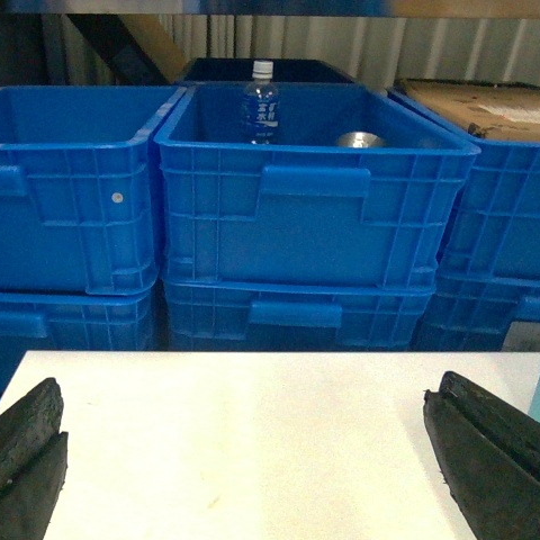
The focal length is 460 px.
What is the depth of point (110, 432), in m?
0.402
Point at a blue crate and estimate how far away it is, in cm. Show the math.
Location: (304, 210)
Endpoints: (165, 179), (457, 189)
Size in pixels = √((457 − 165)² + (189 − 179)²) = 292 px
Physical size ≈ 29.2 cm
Depth = focal length × physical size / size in pixels = 460 × 29.2 / 292 = 46.0 cm
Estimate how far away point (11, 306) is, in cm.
49.3
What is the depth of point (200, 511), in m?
0.337
